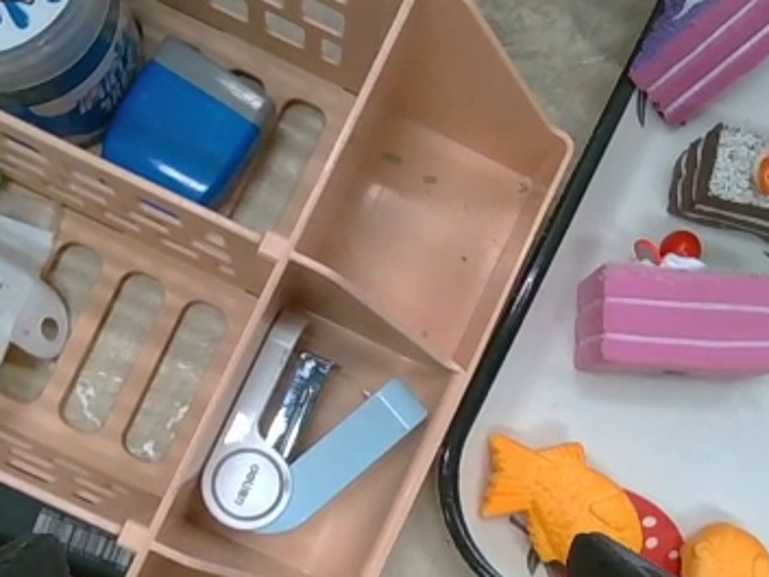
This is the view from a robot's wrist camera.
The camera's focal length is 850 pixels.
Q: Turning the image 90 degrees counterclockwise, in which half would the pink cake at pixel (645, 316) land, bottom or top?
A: top
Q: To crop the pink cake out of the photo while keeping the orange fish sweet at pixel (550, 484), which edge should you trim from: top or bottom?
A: top
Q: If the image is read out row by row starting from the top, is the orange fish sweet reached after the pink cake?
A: yes
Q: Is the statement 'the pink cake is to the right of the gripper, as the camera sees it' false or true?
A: true
